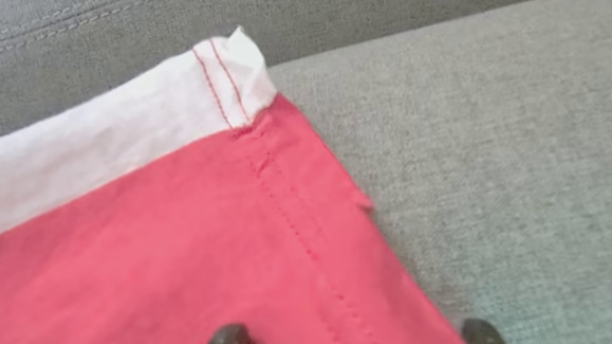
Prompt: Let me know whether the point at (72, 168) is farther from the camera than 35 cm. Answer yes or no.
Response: No.

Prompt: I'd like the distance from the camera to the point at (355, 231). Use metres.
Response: 0.108

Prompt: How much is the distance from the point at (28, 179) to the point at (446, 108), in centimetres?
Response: 10.7

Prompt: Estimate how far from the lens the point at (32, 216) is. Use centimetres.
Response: 13.6

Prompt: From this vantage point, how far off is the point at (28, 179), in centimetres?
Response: 13.7

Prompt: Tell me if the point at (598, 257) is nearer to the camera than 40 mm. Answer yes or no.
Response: No.

